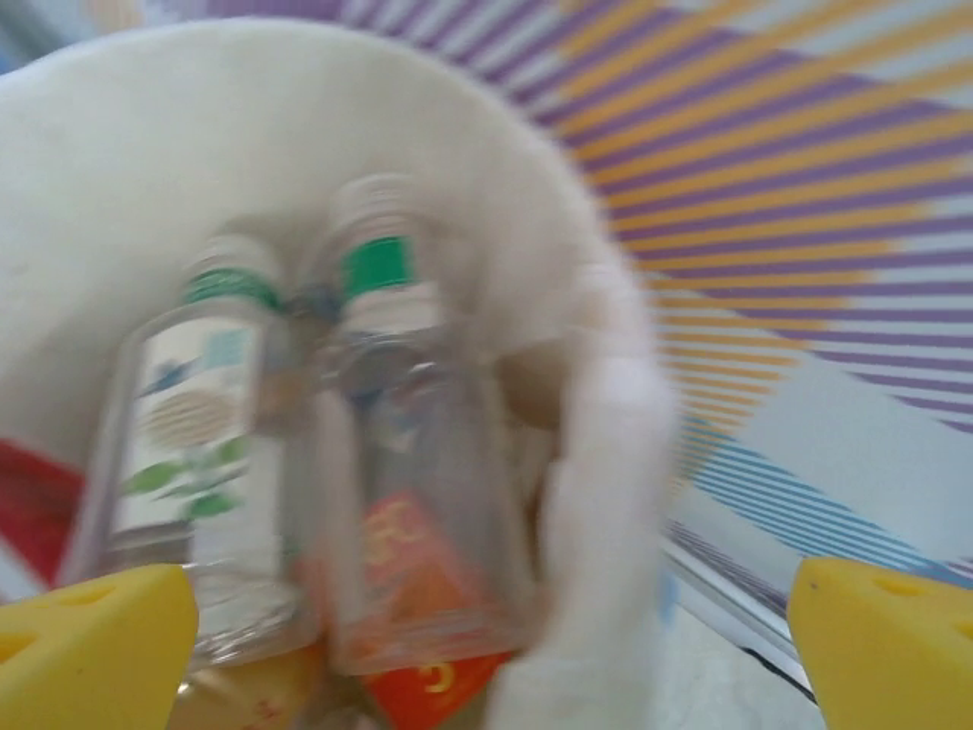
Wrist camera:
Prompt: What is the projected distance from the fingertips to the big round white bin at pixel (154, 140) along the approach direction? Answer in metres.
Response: Approx. 0.15 m

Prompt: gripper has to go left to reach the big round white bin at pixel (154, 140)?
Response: Yes

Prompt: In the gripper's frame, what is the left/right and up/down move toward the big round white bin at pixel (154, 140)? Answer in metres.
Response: 0.12 m to the left, 0.05 m up

